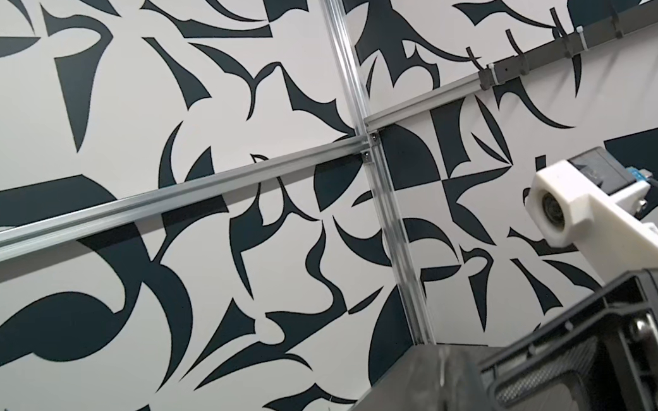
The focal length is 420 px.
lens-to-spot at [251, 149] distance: 76.6 cm
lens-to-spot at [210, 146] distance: 72.1 cm
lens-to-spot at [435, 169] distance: 83.9 cm
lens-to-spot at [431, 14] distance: 75.5 cm
